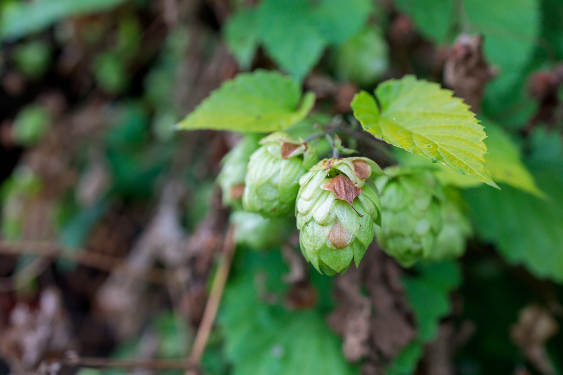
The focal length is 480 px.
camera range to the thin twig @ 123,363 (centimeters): 20.0
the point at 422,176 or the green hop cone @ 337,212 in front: green hop cone @ 337,212
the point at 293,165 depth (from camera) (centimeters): 13.1
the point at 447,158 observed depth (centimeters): 11.6
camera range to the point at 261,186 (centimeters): 13.1
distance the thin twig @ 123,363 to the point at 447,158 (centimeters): 15.7
